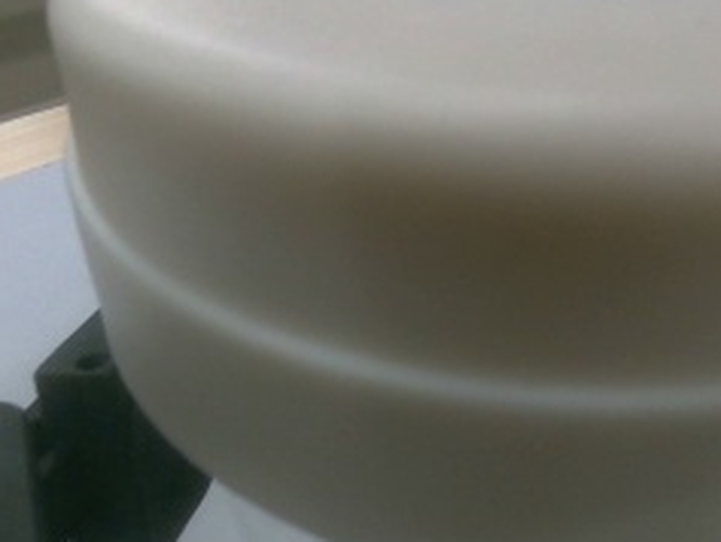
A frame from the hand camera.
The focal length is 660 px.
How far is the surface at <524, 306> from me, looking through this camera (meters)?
About 0.044 m
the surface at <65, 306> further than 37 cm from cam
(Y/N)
N
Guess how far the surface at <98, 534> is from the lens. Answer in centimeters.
About 7.7 cm
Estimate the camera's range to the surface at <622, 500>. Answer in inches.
About 2.0 in
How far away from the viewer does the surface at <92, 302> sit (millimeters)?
About 196 mm
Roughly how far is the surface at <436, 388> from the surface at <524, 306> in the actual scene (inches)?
About 0.4 in
